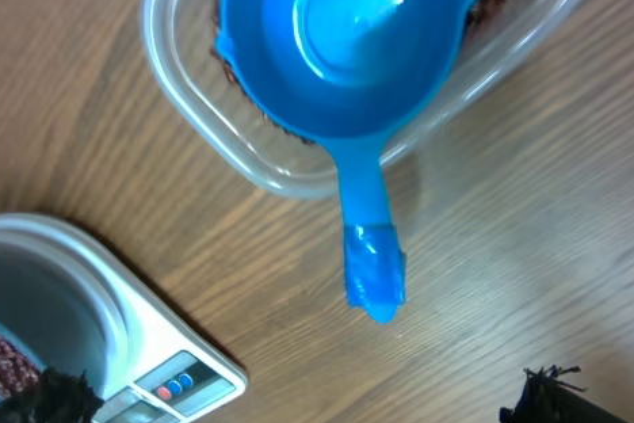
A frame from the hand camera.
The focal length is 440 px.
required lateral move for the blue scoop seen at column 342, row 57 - right
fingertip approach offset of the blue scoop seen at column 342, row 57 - 12.6 cm
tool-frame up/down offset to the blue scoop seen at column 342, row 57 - up: 6.3 cm
